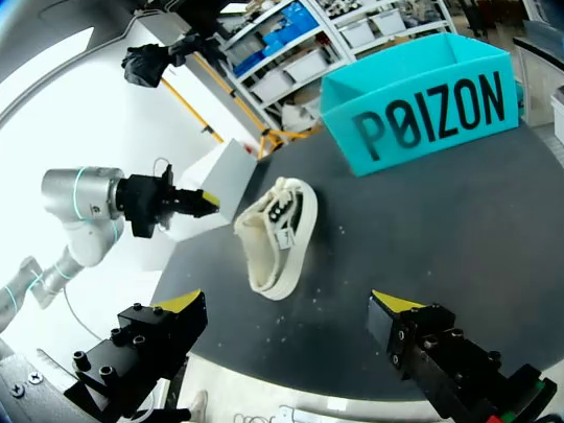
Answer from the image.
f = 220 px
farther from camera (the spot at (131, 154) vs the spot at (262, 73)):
spot at (262, 73)
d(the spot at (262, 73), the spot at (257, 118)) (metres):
0.77
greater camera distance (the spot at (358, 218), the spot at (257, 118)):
spot at (257, 118)
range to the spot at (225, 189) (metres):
0.67
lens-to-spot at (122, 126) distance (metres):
1.42
